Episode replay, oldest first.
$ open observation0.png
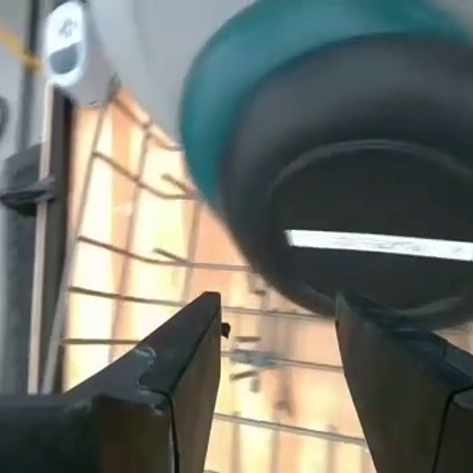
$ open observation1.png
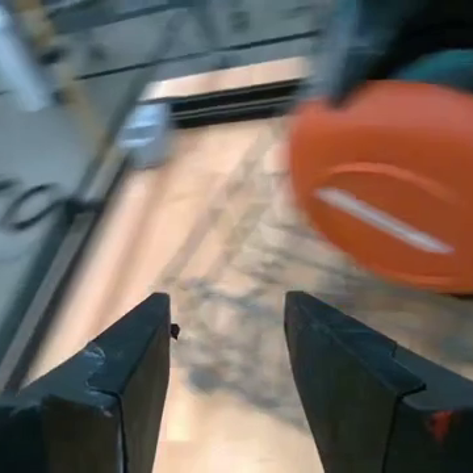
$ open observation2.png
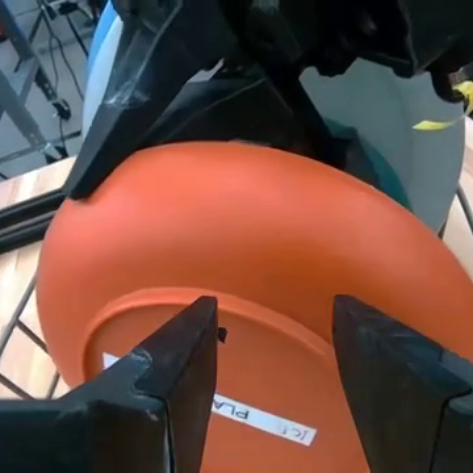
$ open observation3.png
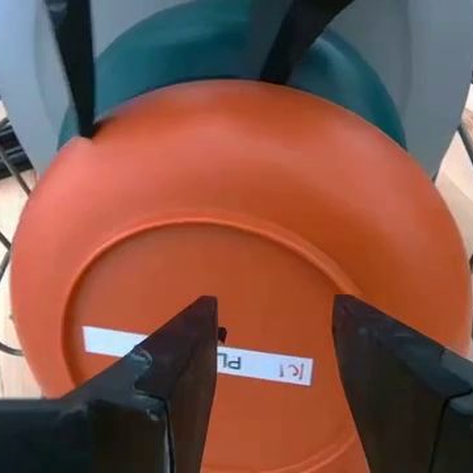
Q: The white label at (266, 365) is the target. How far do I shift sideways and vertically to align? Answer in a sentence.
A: Move the gripper 2 mm left and 40 mm down.
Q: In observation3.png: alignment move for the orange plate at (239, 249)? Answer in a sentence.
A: Move the gripper 11 mm left and 5 mm up.
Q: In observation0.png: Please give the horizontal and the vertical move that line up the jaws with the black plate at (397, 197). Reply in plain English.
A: Needs 64 mm right and 5 mm up to point at the black plate at (397, 197).
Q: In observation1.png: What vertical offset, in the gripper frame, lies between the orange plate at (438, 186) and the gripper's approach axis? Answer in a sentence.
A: Moving 3 mm up aligns it.
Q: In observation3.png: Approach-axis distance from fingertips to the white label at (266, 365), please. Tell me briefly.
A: 34 mm.
